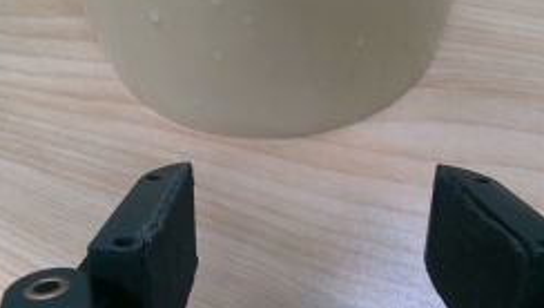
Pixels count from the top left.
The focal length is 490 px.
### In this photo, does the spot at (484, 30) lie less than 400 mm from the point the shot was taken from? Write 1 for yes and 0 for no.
1

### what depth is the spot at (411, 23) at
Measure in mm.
144

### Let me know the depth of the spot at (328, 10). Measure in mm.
124

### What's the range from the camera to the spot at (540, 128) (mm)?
159

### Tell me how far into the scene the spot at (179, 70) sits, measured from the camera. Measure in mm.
145

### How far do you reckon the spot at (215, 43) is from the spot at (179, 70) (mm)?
18

